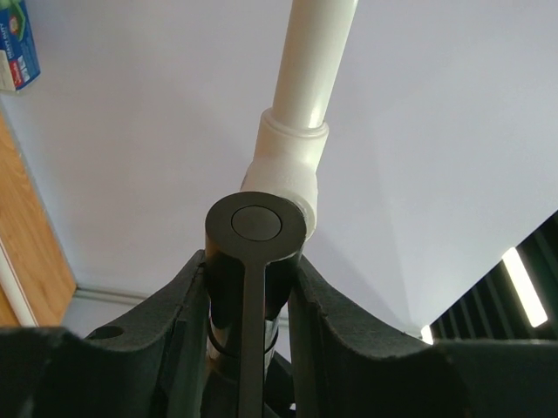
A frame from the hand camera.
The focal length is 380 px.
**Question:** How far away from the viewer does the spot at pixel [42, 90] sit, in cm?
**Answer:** 52.1 centimeters from the camera.

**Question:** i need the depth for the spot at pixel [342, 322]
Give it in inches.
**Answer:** Its depth is about 3.2 inches.

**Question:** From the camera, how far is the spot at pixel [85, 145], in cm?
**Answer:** That's 59.9 centimeters.

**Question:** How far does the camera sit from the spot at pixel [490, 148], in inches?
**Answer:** The spot at pixel [490, 148] sits about 24.1 inches away.

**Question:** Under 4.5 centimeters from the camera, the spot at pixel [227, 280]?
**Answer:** No

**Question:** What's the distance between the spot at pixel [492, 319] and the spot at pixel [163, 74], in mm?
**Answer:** Straight line: 2782 millimeters.

